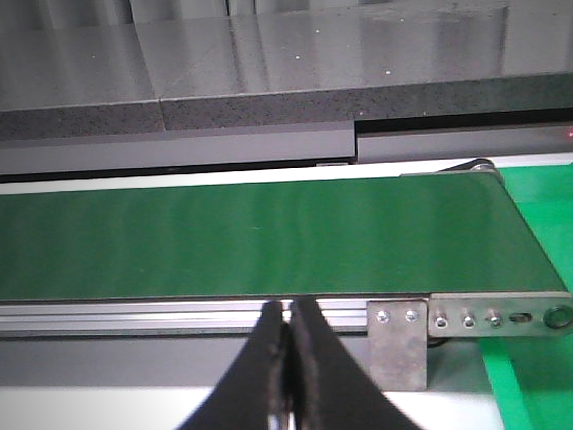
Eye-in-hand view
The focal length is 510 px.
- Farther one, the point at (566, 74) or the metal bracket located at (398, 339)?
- The point at (566, 74).
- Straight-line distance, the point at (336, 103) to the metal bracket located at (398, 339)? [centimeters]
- About 32.9 cm.
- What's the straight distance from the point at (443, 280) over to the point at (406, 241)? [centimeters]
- About 4.5 cm.
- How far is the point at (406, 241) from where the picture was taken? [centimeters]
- About 33.8 cm.
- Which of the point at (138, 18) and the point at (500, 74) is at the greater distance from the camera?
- The point at (138, 18).
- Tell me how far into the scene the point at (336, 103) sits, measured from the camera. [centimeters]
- About 56.7 cm.
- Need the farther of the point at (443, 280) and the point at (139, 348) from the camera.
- The point at (139, 348).
